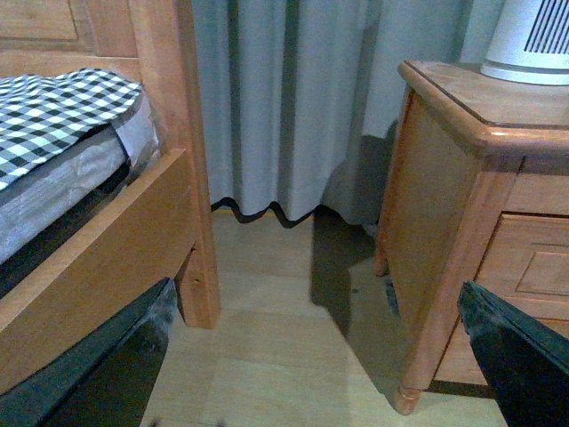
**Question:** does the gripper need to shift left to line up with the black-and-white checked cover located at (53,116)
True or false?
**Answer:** true

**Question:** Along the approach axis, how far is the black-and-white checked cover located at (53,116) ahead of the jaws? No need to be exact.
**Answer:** 26 centimeters

